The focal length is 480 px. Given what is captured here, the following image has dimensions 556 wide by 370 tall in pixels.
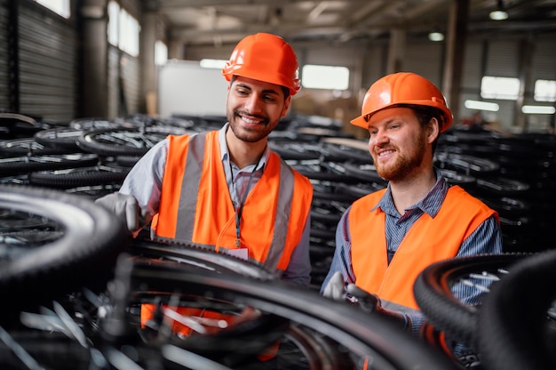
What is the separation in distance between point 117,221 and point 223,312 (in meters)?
0.50

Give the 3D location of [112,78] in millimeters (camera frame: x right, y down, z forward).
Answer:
(-3805, -2438, 10953)

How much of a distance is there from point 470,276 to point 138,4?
13761 millimetres

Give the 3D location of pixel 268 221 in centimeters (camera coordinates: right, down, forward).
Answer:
(-4, 16, 203)

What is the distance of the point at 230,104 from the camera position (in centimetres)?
214

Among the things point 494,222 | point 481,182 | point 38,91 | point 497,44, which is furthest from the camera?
point 497,44

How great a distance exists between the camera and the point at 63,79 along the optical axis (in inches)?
353

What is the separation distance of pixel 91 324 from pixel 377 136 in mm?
1340

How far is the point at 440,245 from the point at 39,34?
792 centimetres

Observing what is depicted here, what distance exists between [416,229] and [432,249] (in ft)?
0.36

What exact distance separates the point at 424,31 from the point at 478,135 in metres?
15.0

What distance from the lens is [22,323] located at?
117cm

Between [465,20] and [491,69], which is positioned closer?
[465,20]

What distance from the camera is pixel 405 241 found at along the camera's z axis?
182 cm

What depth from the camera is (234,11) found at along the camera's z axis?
15070 mm

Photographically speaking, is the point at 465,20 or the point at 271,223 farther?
the point at 465,20

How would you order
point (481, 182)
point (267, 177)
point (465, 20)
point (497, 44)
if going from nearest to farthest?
point (267, 177), point (481, 182), point (465, 20), point (497, 44)

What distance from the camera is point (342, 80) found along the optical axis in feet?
68.2

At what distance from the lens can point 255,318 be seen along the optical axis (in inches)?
36.9

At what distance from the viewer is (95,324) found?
1.22m

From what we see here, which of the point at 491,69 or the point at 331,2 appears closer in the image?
the point at 331,2

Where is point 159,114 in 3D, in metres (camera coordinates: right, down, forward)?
(-2.74, -1.63, 11.02)

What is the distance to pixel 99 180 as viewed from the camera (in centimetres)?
238
